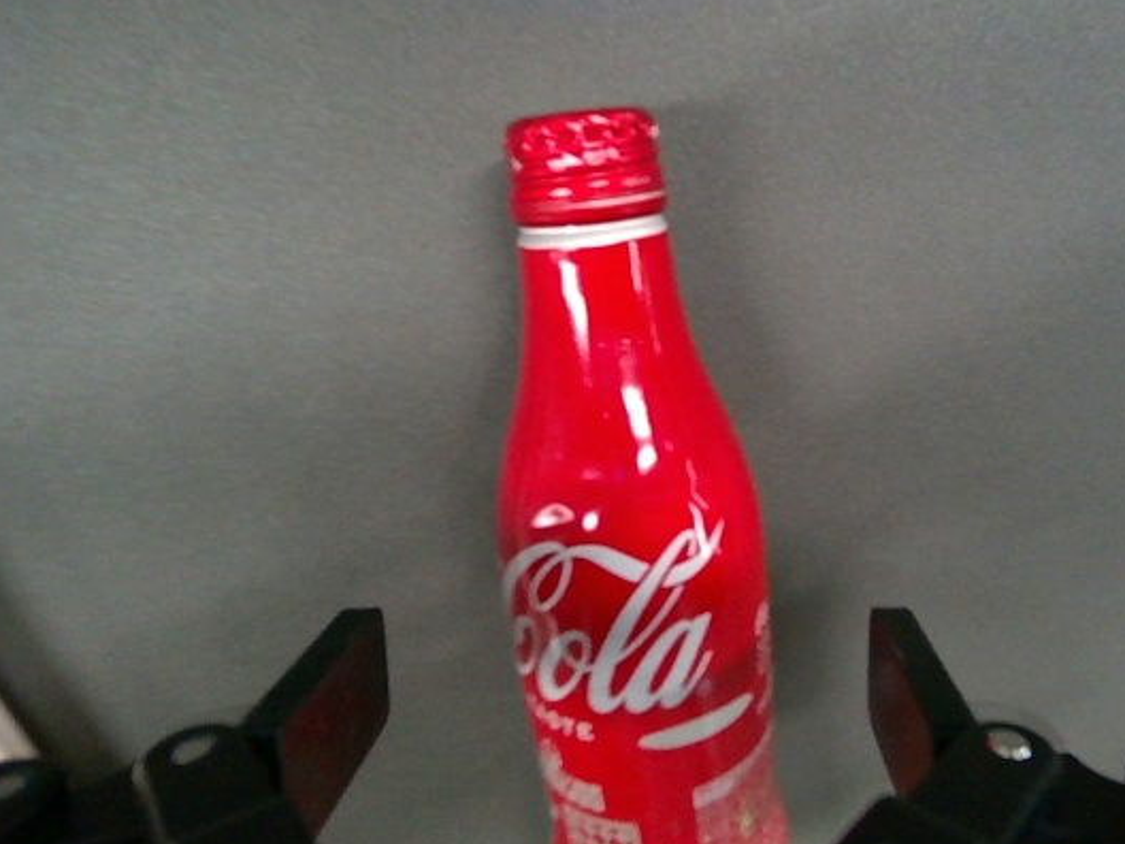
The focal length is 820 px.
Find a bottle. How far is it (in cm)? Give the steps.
Location: (618, 469)
Edges: (499, 496), (751, 475)
Apparent span = √((751 - 499)² + (496 - 475)²) = 253 px
True span ≈ 4.5 cm
Depth = focal length · true span / apparent span = 820 · 4.5 / 253 = 14.6 cm
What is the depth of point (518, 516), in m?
0.140
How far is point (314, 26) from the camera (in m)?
0.156
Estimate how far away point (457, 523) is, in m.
0.180
